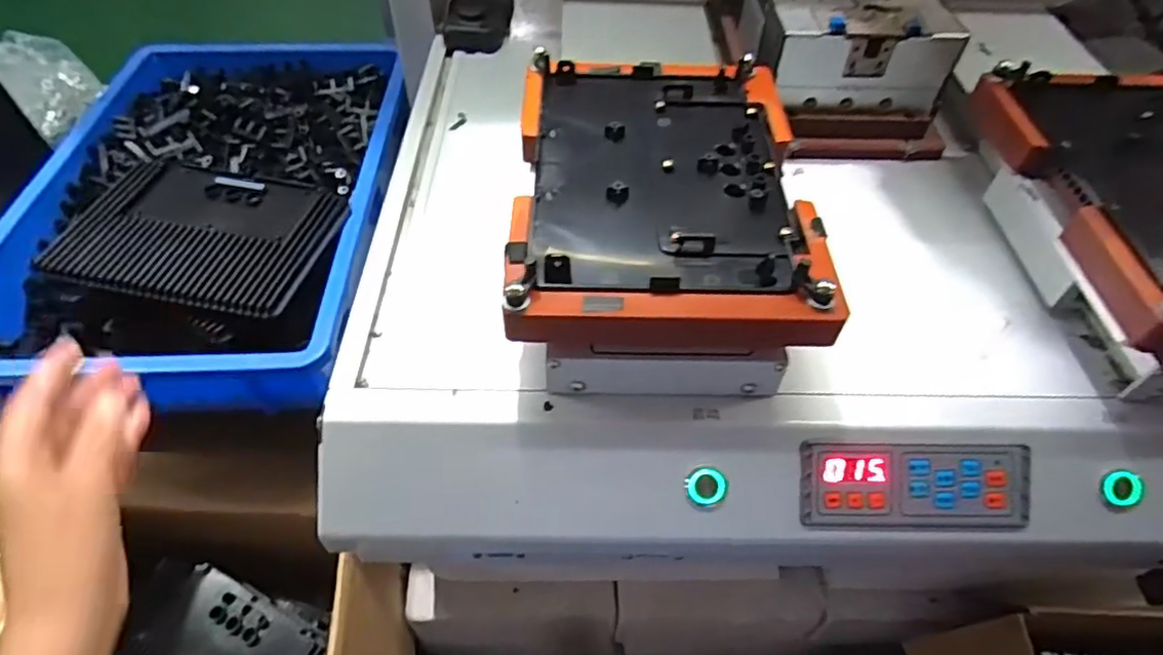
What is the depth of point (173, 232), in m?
0.487
